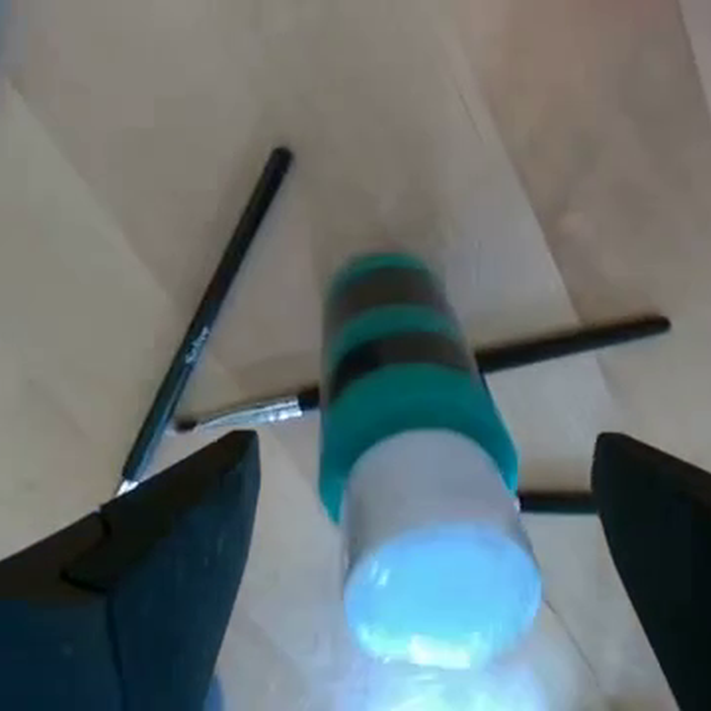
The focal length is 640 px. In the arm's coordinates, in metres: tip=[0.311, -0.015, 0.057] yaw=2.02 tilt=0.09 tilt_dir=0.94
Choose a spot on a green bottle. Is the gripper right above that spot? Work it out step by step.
Green bottle: at (405, 445)
Going straight down, the gripper lands at: (433, 459)
Error right in the picture ≈ -0.006 m
Error up in the picture ≈ 0.008 m
Picture right, in the arm's axes = (cos(yaw), sin(yaw)) = (cos(2.02), sin(2.02)) = (-0.434, 0.901)
Picture up, in the arm's axes = (-sin(yaw), cos(yaw)) = (-0.901, -0.434)
Move = error right × picture right + error up × picture up = -0.006 × (-0.434, 0.901) + 0.008 × (-0.901, -0.434) = (-0.005, -0.009) m
Goal = tip + move = (0.311, -0.015) + (-0.005, -0.009) = (0.306, -0.024) m
Distance to move = √((-0.005)² + (-0.009)²) = 0.010 m
Lined up (within 0.02 m)? 0.010 < 0.02, so yes
